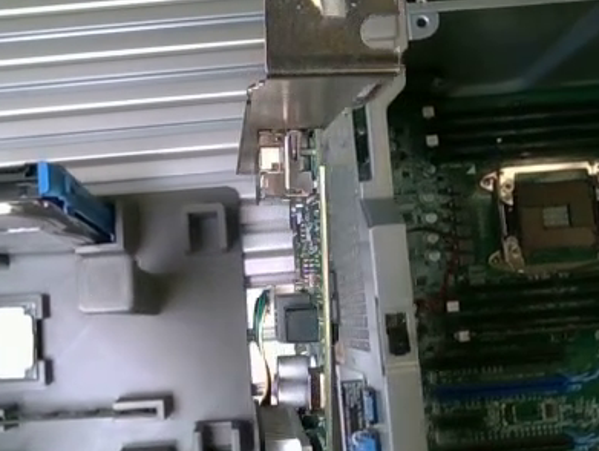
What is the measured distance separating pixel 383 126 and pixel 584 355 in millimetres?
246

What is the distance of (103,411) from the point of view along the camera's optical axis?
15.96 inches

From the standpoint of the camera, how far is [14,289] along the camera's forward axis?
42.2 centimetres

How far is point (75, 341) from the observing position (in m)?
0.42

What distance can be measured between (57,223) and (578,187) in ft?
1.16

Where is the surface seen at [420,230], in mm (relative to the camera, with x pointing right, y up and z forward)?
(85, -5, 437)

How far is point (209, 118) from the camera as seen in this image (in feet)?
1.51

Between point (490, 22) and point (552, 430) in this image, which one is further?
point (552, 430)

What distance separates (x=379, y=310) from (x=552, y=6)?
169 mm

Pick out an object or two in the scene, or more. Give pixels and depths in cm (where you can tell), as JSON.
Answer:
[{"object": "motherboard", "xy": [553, 364], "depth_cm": 42.9}, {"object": "gpu", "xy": [314, 260]}, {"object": "case wall", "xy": [377, 243], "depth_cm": 27.9}, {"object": "grey tray", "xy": [80, 364], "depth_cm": 41.9}]

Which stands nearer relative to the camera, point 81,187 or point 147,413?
point 81,187

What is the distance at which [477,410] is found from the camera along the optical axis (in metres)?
0.42

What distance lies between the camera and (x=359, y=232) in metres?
0.30

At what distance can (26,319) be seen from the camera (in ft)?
1.34

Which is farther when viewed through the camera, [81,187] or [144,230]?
[144,230]

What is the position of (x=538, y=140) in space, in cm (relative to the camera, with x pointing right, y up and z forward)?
(17.0, 6.0, 45.2)

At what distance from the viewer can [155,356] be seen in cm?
42.5

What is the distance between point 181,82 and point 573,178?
29.5cm
